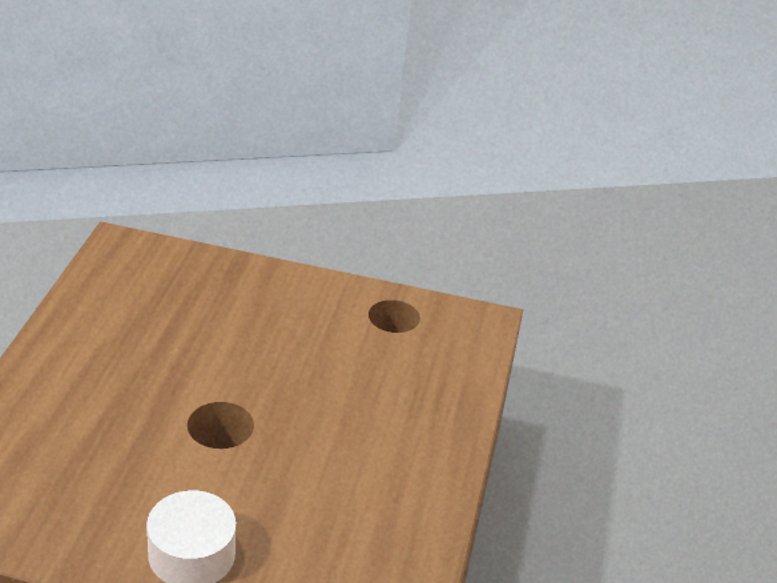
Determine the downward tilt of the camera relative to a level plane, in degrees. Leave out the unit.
38
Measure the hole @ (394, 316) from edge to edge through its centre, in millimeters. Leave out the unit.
16
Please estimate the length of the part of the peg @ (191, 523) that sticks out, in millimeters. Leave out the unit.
11
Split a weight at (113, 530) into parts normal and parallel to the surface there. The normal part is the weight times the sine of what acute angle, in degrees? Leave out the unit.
90
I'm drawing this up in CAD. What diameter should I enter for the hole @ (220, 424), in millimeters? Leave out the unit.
18
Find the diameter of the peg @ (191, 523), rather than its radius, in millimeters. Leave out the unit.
21
